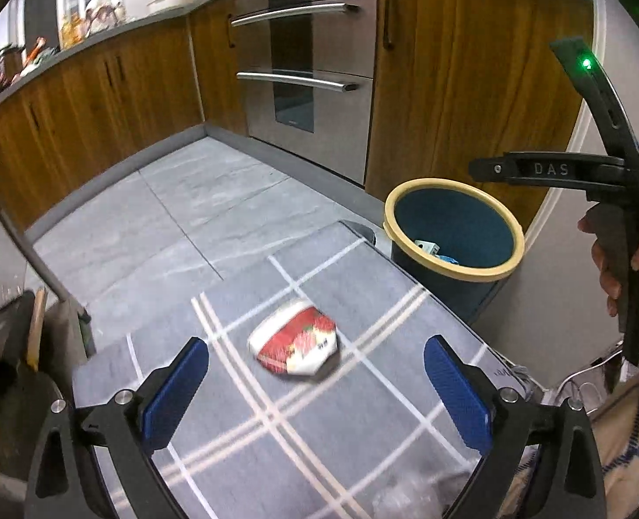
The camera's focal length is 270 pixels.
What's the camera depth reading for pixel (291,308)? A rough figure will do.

31 centimeters

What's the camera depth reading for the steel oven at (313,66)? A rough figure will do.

59 centimeters

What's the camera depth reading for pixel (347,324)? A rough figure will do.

33 centimeters

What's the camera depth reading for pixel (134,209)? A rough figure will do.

89 centimeters

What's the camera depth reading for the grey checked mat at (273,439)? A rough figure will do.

23 centimeters

